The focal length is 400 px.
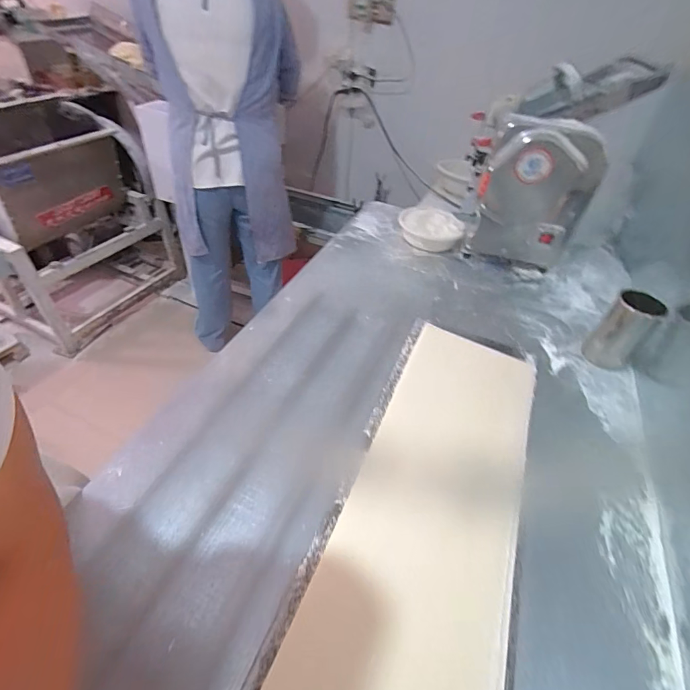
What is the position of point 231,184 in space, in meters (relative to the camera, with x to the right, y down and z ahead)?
(-0.373, -0.530, 1.310)

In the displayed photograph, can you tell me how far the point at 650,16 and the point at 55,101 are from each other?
7.260 ft

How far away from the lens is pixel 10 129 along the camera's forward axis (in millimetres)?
1610

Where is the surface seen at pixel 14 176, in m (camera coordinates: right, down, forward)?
(-1.180, -0.600, 1.419)

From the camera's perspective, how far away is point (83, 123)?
5.394 ft

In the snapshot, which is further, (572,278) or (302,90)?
(302,90)

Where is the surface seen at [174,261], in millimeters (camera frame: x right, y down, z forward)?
(-938, -461, 2191)

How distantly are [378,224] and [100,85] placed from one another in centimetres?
175.0

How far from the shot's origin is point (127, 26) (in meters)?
1.660

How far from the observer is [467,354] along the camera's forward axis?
0.774 meters

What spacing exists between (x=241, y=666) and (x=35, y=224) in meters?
1.843

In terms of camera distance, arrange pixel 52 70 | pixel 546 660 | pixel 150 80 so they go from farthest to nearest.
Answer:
1. pixel 52 70
2. pixel 150 80
3. pixel 546 660

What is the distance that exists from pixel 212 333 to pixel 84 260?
0.620 m

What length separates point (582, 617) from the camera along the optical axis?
1.707 feet

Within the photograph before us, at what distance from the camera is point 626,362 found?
2.810 feet

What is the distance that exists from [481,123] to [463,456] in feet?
3.444

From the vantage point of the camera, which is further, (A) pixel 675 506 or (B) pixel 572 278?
(B) pixel 572 278

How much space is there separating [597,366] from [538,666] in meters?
0.604

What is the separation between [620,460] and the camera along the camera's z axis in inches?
27.73

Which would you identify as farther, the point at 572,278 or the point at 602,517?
the point at 572,278

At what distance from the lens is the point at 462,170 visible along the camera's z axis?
1514mm

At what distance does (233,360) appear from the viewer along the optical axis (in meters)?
0.784

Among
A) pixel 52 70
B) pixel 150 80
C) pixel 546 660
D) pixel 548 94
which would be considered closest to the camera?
pixel 546 660
